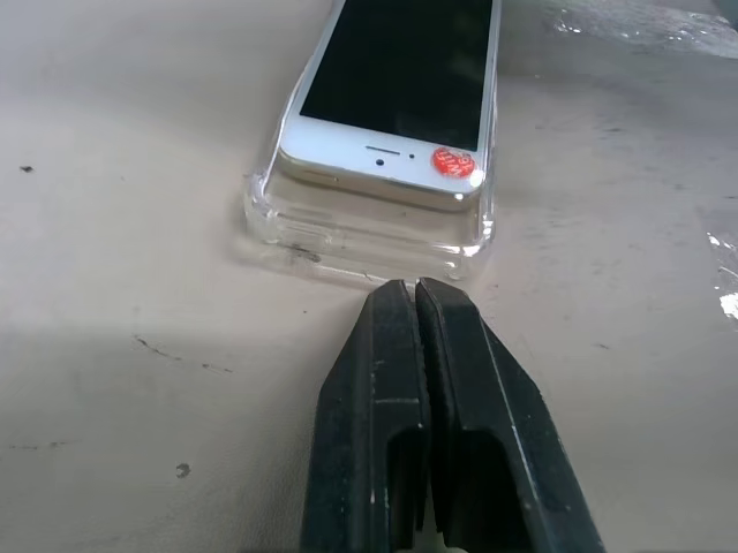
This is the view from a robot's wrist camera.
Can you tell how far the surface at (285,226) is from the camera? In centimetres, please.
It's about 10.8 cm away.

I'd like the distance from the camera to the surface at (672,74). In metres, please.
About 0.171 m from the camera.

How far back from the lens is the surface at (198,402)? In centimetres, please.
Approximately 9.1 cm.

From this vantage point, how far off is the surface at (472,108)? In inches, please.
Maybe 4.9 in.

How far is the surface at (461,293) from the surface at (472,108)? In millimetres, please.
I'd say 62 mm.

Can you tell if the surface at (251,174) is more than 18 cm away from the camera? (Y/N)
N.

